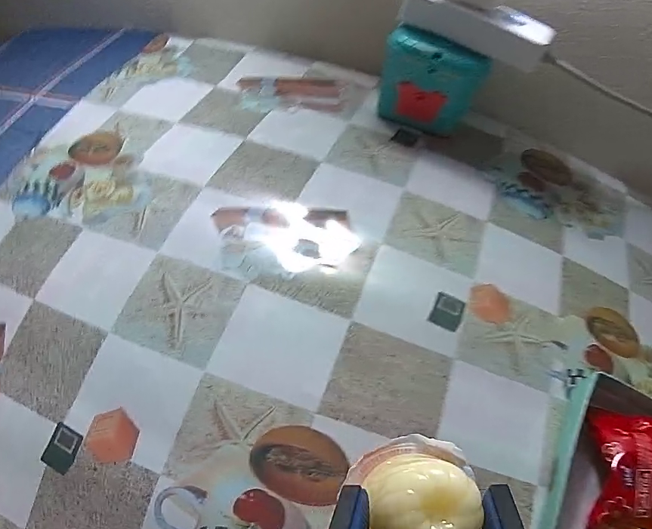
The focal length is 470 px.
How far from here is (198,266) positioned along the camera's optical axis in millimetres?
285

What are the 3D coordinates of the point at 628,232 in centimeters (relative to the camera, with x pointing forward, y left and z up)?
(36.3, -27.0, 4.4)

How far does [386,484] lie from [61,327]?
0.751 ft

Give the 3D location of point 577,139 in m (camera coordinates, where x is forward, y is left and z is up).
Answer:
(0.402, -0.236, 0.137)

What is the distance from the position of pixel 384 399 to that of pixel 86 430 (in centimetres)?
16.7

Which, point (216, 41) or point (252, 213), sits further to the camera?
point (216, 41)

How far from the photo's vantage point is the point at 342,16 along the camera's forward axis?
1.334 ft

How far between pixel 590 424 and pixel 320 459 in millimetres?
160

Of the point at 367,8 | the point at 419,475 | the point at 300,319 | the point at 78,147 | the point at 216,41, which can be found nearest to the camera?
the point at 419,475

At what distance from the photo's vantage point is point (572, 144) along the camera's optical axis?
407mm

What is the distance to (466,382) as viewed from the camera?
256 mm

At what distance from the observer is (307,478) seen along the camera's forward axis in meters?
0.215

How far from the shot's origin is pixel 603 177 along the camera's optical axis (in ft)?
1.320

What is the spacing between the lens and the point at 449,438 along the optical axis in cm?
23.4

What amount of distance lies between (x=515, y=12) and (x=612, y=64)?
0.106 m

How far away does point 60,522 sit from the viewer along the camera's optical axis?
0.186 m

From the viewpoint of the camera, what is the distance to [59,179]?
12.71 inches

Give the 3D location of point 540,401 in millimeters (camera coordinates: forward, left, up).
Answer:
(253, -131, -81)

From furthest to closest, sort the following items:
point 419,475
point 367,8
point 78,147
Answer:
point 367,8, point 78,147, point 419,475

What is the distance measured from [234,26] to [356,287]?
33.4cm

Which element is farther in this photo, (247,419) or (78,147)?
(78,147)

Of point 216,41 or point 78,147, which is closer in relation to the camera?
point 78,147

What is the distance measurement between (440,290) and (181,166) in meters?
0.210
